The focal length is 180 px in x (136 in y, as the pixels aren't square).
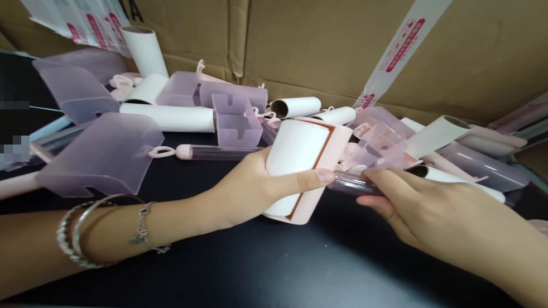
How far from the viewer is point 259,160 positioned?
0.151 m

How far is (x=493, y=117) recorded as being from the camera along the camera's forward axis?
0.367 metres

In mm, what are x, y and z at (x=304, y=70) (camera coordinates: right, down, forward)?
(55, -195, 322)

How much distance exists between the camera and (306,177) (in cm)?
12.6

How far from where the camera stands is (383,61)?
11.71 inches

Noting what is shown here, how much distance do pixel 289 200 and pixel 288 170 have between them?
0.036m

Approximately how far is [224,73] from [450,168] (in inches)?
17.36

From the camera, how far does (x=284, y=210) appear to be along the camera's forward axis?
0.152 metres

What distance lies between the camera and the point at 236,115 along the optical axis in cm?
30.3

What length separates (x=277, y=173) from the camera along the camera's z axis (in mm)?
145

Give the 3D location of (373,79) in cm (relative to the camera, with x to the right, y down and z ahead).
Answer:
(17.8, -17.6, 32.1)

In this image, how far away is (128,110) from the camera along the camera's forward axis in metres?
0.212

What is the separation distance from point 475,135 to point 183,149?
54.1 centimetres

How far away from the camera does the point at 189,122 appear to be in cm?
23.4

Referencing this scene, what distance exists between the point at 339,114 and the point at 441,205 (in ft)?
0.807

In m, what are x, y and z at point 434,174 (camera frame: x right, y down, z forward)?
(0.214, 0.037, 0.231)
